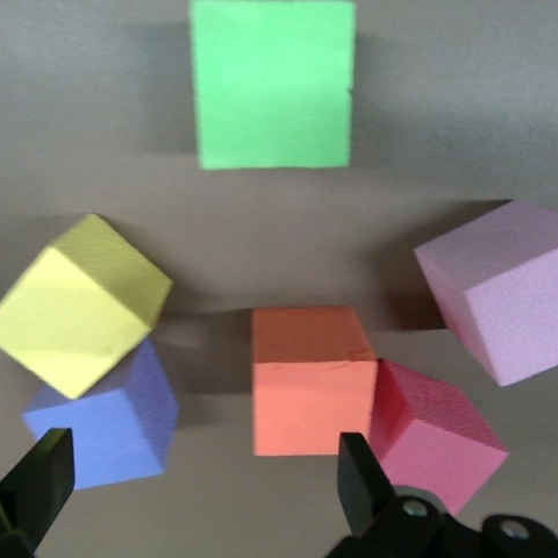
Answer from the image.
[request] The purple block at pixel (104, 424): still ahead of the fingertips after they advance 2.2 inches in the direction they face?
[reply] yes
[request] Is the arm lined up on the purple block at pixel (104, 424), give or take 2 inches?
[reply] no
